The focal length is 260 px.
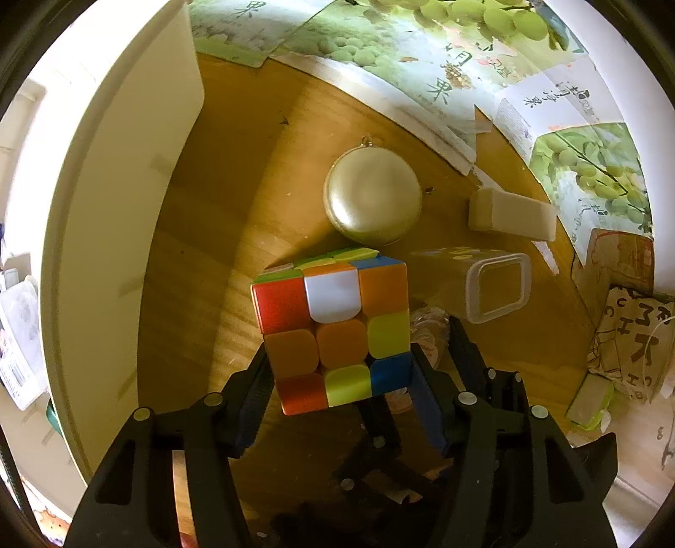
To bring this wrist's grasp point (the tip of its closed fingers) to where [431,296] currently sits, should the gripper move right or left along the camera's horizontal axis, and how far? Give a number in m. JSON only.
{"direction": "right", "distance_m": 0.051}

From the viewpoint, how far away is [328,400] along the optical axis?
0.097 meters

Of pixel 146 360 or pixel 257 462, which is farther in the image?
pixel 257 462

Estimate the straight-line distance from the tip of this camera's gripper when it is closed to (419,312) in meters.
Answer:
0.059

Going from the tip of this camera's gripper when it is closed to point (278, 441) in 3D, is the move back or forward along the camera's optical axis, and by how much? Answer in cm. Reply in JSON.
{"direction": "forward", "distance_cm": 2.4}

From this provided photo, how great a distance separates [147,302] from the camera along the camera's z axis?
12.0cm

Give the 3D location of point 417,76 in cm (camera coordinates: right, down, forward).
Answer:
(5.6, -14.5, 13.4)

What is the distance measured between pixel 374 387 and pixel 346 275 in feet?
0.157

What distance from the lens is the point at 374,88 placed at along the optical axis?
0.129 metres

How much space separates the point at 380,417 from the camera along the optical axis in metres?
0.118

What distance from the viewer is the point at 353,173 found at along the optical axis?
4.79 inches

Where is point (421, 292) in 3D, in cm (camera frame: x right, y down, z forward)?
(4.8, 0.6, 14.6)

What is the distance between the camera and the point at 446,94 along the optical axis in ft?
0.460

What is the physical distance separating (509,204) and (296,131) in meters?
0.132

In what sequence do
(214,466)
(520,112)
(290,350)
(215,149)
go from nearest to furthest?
(214,466), (290,350), (215,149), (520,112)

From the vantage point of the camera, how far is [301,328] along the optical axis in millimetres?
92

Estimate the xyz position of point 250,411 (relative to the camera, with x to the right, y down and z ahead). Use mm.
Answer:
(-30, 44, 77)

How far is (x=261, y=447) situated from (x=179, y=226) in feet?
0.508

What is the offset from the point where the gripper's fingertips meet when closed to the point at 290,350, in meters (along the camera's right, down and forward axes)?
(-0.017, -0.009, -0.038)

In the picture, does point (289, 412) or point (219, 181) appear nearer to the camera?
point (289, 412)

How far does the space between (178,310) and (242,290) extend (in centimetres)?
4.1

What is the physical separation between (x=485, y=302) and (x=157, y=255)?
6.63 inches

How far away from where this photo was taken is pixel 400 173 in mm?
127

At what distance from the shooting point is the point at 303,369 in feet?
0.308

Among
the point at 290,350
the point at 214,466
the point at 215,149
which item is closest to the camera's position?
the point at 214,466

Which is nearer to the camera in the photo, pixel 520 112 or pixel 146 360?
pixel 146 360

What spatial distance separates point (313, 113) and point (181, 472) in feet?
0.920
